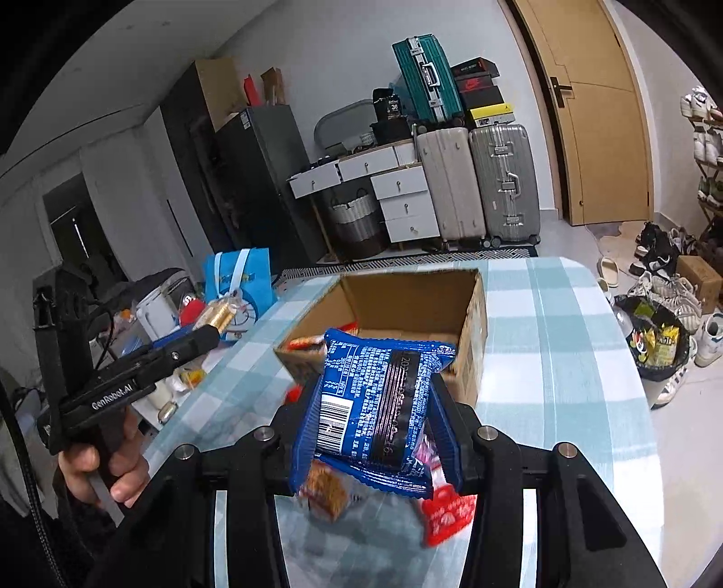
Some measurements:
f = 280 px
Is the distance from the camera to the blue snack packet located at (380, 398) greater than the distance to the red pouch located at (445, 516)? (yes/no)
No

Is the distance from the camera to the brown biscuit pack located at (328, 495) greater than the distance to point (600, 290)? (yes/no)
No

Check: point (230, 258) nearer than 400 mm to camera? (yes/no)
No

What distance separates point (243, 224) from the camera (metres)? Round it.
2.29 m

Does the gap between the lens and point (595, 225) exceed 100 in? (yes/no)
No

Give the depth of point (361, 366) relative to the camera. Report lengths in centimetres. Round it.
12 cm

